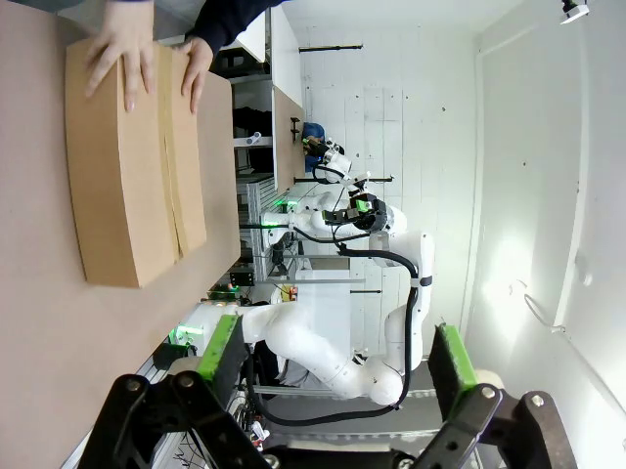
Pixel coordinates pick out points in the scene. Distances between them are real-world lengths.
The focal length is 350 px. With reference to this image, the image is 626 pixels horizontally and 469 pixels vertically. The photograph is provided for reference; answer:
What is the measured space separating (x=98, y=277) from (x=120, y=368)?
0.167 m

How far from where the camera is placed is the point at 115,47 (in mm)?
367

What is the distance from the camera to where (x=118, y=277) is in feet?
1.542

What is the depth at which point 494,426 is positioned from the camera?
8.9 cm

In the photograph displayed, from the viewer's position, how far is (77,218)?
44.6cm

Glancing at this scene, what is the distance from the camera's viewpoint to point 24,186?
338mm

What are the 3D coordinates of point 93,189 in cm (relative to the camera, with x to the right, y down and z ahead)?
(-33.1, -9.2, 43.7)

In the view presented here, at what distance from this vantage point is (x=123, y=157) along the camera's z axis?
1.428ft

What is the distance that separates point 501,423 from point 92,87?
0.557 m

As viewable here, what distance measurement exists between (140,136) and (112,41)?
0.155 metres

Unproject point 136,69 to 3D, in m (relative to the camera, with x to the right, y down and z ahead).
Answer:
(-0.258, -0.256, 0.404)

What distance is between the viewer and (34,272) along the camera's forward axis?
35.3cm

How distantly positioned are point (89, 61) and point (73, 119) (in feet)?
0.297

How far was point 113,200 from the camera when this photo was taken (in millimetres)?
442

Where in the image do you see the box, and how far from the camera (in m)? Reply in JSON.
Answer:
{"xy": [128, 166], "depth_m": 0.448}
